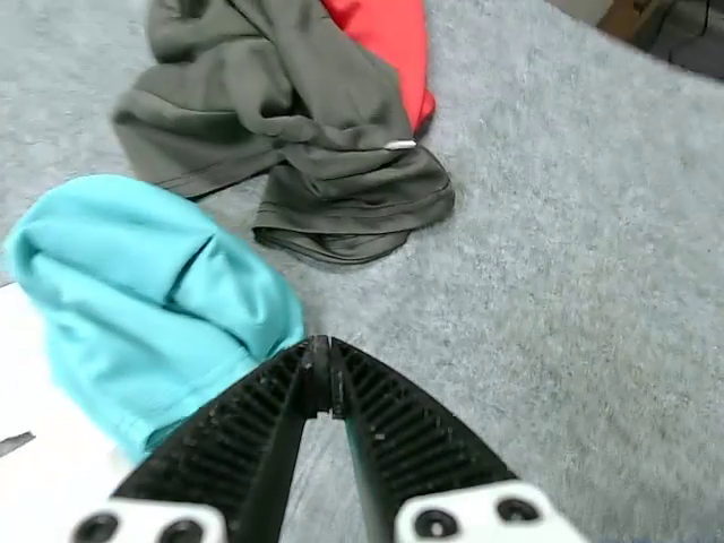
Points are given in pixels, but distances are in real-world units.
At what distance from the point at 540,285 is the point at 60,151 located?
0.359 meters

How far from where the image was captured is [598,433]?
0.327 metres

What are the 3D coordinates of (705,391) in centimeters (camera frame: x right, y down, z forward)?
(23.2, 8.2, 33.5)

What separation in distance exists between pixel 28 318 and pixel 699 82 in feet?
1.709

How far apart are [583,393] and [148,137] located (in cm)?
35.0

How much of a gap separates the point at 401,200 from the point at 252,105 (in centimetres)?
11.5

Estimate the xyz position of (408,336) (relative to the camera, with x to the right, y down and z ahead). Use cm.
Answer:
(4.0, 4.7, 34.1)

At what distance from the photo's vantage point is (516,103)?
39.0 cm

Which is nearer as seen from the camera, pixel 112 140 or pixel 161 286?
pixel 161 286

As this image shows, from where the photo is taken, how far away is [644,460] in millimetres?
323

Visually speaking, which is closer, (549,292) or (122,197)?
(122,197)

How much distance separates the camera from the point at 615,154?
1.245ft

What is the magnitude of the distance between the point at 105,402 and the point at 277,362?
0.217 m

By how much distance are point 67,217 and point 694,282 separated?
405 mm

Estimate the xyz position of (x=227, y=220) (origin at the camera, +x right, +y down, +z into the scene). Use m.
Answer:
(-0.085, -0.033, 0.367)

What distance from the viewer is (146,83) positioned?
1.244 ft

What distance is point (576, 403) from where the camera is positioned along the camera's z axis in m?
0.332

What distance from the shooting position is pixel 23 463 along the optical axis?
0.323 m

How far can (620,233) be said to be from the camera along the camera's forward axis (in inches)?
14.26

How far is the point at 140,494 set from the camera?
8.1 centimetres

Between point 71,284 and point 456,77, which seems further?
point 456,77
